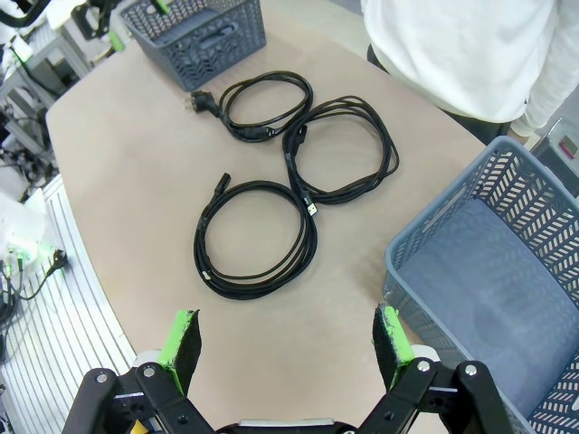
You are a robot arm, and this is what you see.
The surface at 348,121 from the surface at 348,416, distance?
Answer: 16.6 in
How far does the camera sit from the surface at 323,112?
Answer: 19.4 in
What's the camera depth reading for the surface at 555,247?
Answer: 12.6 in
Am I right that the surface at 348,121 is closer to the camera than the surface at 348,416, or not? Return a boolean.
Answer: false
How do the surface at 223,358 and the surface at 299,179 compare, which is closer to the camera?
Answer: the surface at 223,358
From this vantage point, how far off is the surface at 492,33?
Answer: 13.3 in
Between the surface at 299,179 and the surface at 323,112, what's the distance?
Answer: 5.1 in
